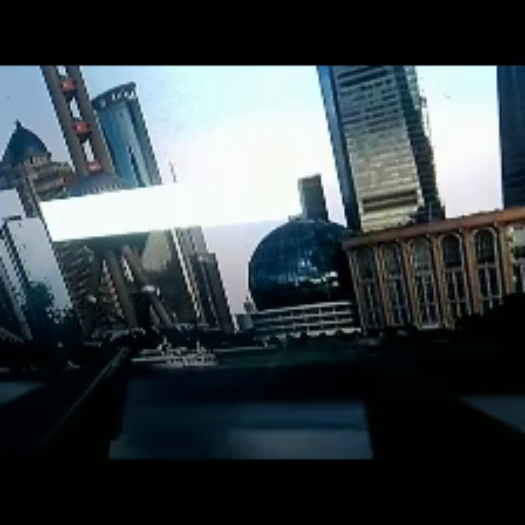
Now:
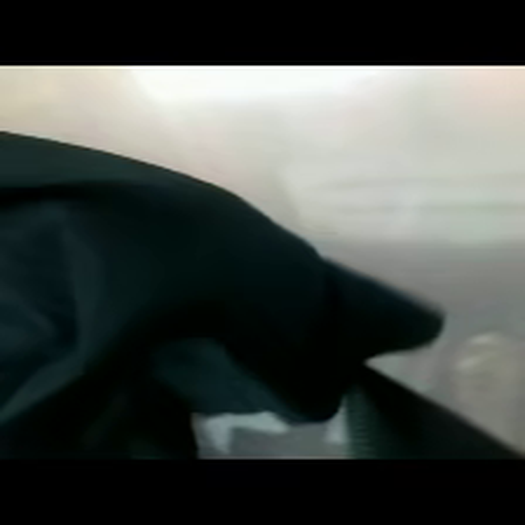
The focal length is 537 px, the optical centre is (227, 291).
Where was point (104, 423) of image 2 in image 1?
on the gripper
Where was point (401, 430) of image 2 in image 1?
on the gripper
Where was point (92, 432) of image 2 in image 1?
on the gripper
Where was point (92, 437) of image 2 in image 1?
on the gripper
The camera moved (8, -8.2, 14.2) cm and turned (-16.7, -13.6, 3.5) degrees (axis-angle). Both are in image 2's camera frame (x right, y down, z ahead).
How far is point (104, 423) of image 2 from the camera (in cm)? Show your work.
In image 1: it moves with the camera, so can't triangulate
Depth by eye ≈ 12.7 cm
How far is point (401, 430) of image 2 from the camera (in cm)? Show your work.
In image 1: it moves with the camera, so can't triangulate
Depth by eye ≈ 11.8 cm
